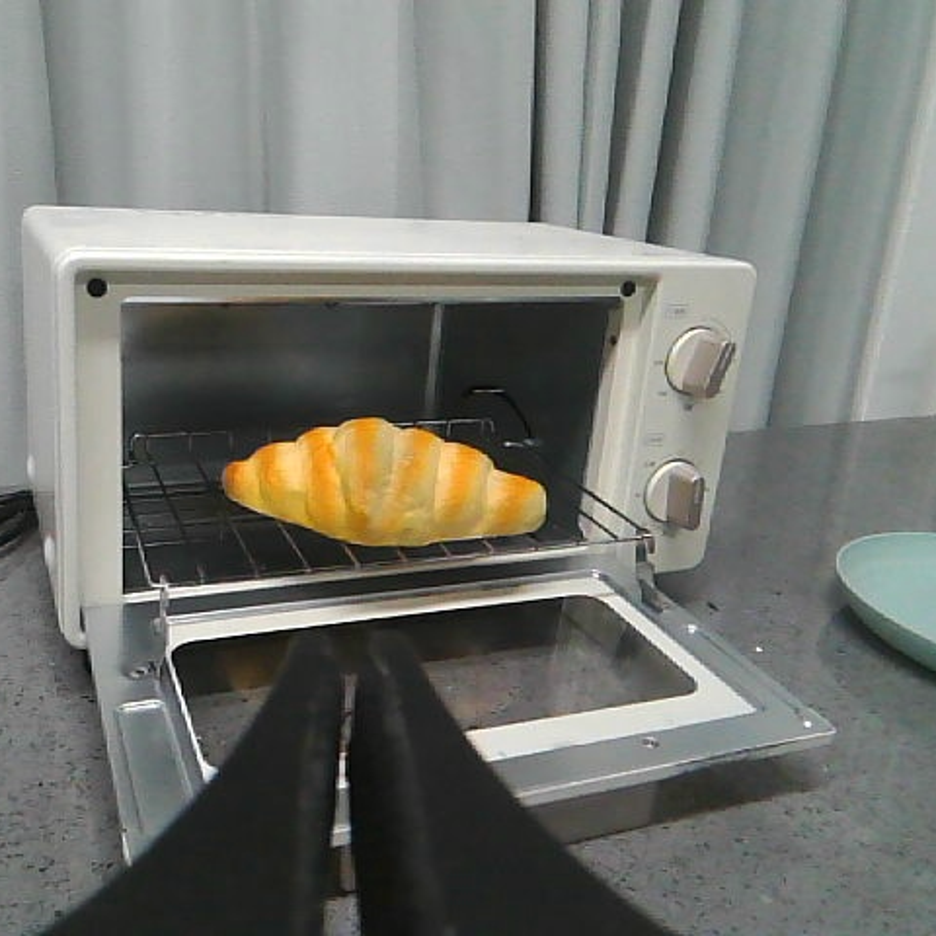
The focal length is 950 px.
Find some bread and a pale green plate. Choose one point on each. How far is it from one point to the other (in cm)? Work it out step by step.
Bread: pixel (371, 482), depth ≈ 43.6 cm
Pale green plate: pixel (907, 584), depth ≈ 58.4 cm
Offset in the image plane ≈ 33.5 cm
Depth offset = 58.4 - 43.6 = 14.8 cm
Total distance = √(offset in the image plane² + depth offset²) = √(33.5² + 14.8²) = 36.6 cm
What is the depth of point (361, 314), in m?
0.702
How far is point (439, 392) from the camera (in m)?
0.711
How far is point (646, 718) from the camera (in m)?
0.398
